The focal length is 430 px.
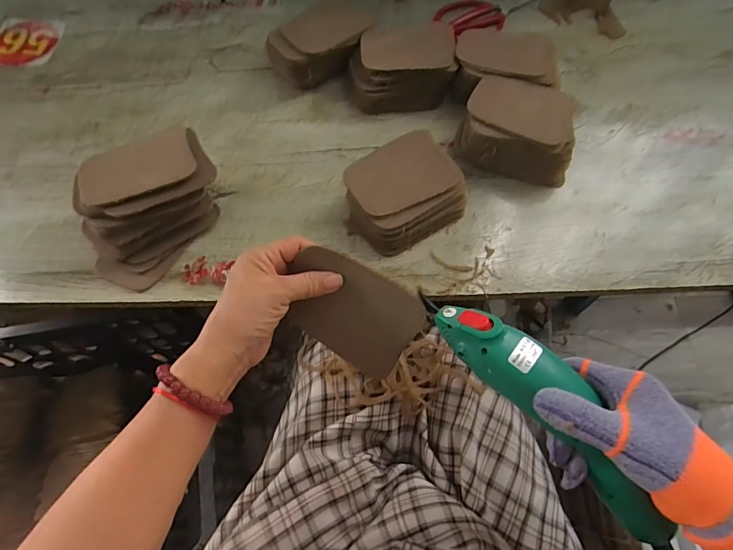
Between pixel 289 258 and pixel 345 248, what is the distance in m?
0.15

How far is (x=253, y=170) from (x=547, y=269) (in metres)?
0.38

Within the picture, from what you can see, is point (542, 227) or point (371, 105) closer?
point (542, 227)

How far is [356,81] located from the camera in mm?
582

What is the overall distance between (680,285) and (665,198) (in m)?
0.12

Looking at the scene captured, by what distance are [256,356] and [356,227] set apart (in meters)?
0.22

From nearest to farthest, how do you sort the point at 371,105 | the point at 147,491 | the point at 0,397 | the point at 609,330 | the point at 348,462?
the point at 147,491 < the point at 348,462 < the point at 371,105 < the point at 0,397 < the point at 609,330

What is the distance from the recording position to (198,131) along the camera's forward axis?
0.59 meters

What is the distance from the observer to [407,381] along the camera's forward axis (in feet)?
1.38

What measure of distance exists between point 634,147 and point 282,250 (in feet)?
1.62

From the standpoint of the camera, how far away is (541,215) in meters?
0.51

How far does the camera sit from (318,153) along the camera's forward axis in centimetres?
56.8

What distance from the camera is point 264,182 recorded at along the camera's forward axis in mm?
550

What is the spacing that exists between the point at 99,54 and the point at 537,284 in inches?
28.91

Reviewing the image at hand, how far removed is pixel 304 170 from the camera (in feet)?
1.83

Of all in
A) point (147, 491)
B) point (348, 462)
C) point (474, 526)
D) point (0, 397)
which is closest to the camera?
point (147, 491)

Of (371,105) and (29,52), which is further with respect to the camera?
(29,52)

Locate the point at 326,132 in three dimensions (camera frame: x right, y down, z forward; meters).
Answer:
(-0.054, -0.194, 0.582)

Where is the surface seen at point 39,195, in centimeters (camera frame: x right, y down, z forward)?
(-41.4, -10.1, 55.1)

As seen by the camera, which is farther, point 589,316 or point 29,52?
point 589,316

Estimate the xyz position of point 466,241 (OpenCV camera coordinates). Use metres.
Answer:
(0.117, -0.040, 0.497)

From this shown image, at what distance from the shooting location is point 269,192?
0.54 meters

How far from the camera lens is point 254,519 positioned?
0.37 metres
